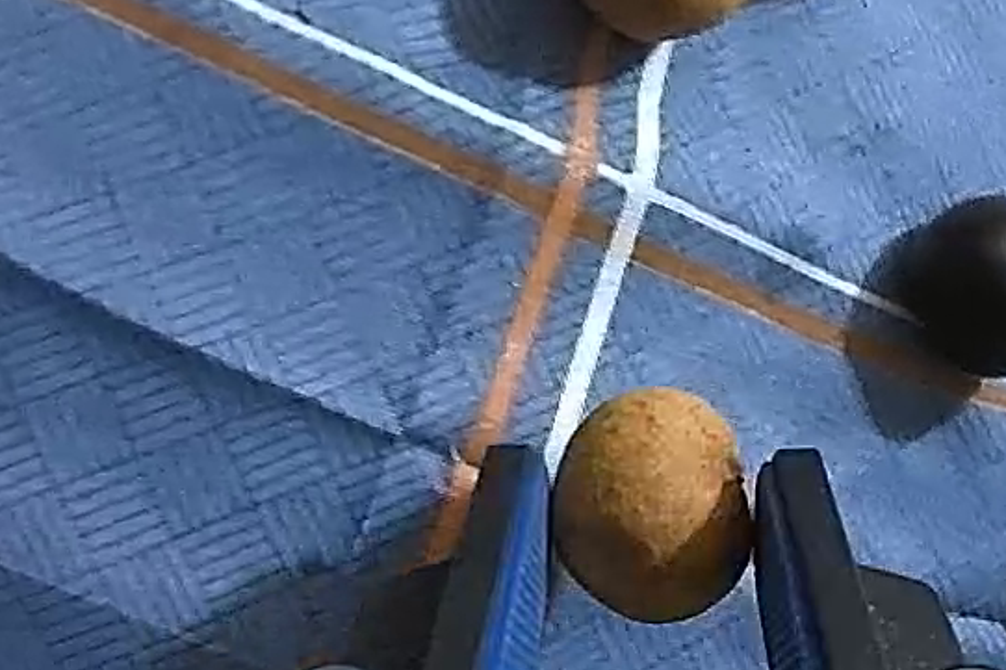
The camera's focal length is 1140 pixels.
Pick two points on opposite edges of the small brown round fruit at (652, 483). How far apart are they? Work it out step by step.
Real size ~ 2.7 cm
Opposite edges: (652, 388), (652, 622)
Size in the image = 622 - 388 = 234 px
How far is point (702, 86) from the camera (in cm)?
16.6
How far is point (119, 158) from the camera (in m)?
0.13
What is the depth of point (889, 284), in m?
0.17
